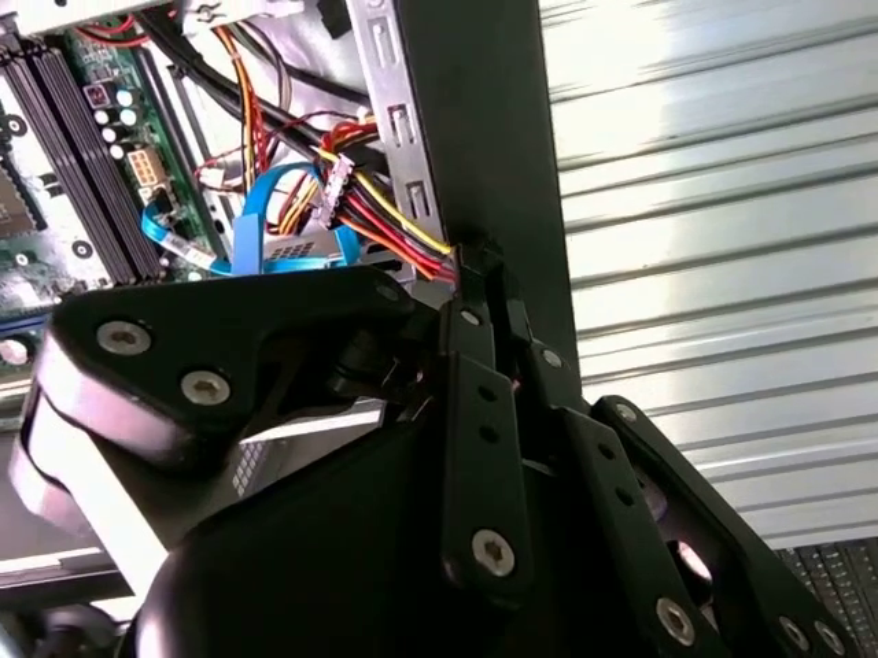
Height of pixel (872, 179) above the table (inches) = 0.0
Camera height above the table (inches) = 13.1
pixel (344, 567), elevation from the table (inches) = 11.5
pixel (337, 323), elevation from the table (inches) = 9.6
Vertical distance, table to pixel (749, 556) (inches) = 10.7
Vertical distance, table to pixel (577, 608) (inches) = 11.3
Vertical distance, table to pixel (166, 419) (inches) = 11.0
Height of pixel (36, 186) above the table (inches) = 0.9
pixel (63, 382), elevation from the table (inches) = 10.9
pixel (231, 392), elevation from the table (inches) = 10.7
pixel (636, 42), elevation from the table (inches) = 0.0
